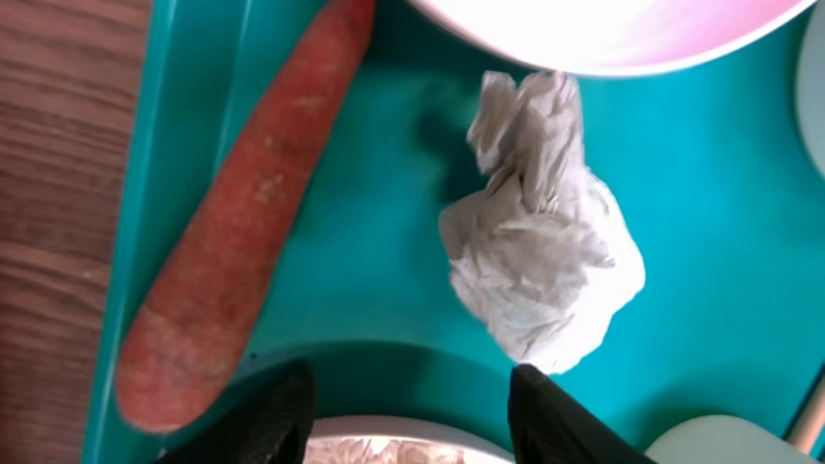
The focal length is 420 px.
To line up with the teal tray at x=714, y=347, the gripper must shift right.
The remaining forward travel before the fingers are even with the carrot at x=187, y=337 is 0.010 meters.
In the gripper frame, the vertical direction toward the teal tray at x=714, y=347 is down.
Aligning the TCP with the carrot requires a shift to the left.
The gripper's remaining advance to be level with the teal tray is 0.045 meters.
